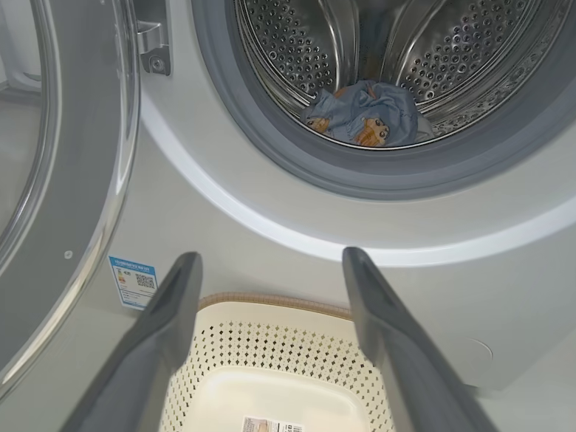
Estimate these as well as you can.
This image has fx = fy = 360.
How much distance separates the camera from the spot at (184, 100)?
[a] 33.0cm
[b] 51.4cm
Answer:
[a]
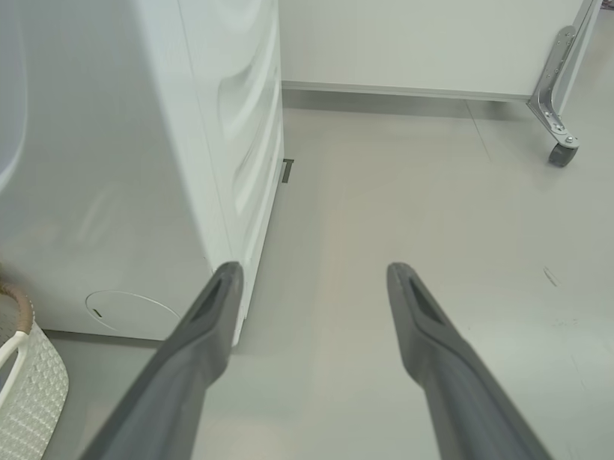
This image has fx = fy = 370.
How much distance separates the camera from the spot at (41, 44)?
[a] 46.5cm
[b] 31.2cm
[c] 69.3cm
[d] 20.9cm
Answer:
[d]
